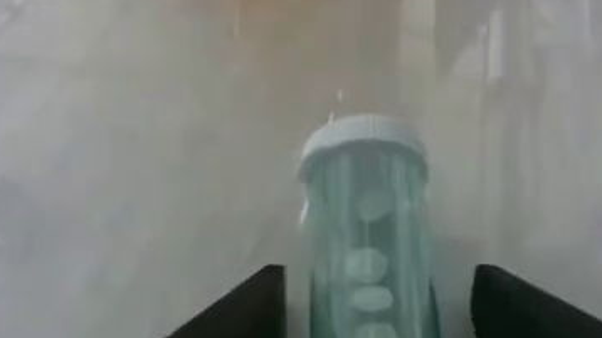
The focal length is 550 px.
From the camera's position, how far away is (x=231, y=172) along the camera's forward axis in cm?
15.4

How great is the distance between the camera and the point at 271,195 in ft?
0.484

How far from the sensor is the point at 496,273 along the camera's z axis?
0.099 metres

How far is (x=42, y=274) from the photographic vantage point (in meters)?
0.137

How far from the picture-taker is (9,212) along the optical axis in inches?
5.85

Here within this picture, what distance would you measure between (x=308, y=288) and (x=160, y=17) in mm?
117

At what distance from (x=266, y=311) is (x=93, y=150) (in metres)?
0.097

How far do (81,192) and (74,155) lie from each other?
1.4cm

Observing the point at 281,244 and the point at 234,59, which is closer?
the point at 281,244

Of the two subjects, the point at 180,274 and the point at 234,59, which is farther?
the point at 234,59

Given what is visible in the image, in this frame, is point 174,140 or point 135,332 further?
point 174,140

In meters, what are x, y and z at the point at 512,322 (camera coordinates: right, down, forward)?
(0.034, 0.025, 0.084)

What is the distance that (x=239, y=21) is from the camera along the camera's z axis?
0.193m

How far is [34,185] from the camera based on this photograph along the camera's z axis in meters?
0.154

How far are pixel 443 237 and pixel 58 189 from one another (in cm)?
10.5

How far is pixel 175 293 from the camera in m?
0.133

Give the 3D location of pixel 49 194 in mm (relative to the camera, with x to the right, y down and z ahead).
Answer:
(-68, 7, 152)
